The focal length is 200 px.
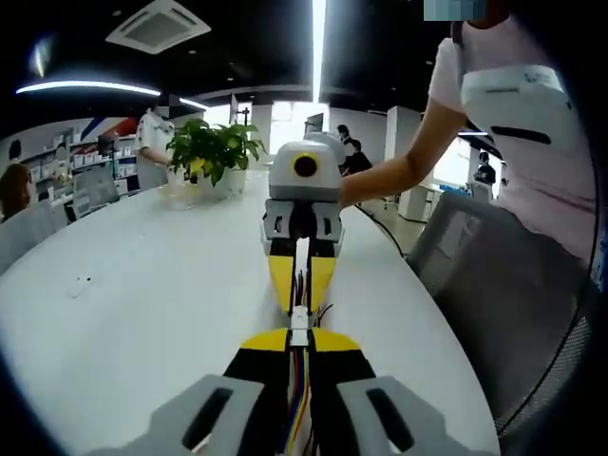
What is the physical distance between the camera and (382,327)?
212 mm

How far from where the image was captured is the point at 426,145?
320 mm

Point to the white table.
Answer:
(142, 285)

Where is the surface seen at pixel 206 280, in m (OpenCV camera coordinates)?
(-0.144, 0.068, 0.274)

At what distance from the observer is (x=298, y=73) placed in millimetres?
3470

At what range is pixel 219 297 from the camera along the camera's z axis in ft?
0.80

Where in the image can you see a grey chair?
(494, 285)

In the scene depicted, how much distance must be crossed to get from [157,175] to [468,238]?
1.66m

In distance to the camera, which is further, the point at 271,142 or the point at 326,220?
the point at 271,142

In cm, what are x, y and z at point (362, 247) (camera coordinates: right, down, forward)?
(13.0, 2.5, 41.8)

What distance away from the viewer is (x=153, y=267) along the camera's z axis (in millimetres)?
281

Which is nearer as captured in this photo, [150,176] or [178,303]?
[178,303]

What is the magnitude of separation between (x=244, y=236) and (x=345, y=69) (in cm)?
446.8

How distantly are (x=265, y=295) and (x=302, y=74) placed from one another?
499.9 centimetres

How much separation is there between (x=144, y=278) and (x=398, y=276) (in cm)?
43.2

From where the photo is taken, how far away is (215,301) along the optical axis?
0.23 meters

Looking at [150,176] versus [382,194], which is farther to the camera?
[150,176]

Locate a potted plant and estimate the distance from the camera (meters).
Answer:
(214, 150), 0.596 meters

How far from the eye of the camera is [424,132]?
31.1 cm

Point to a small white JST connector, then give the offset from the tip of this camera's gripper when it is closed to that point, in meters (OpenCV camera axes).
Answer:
(299, 320), offset (0.001, 0.007, 0.002)

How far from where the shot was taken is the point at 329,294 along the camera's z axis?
272mm
